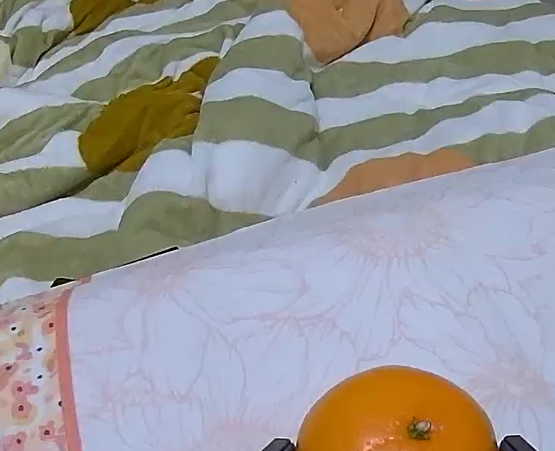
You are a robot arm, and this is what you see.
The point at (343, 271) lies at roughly twenty-three centimetres from the camera.
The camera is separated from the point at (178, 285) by twenty-three centimetres.
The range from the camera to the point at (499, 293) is twenty-two centimetres.
